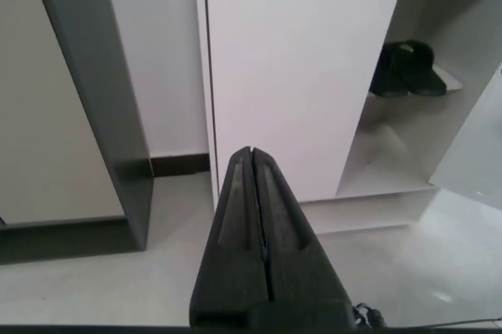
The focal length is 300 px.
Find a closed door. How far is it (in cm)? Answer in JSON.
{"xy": [303, 93], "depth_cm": 44.5}
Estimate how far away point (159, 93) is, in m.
0.695
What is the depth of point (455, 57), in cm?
54.3
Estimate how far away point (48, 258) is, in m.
0.650
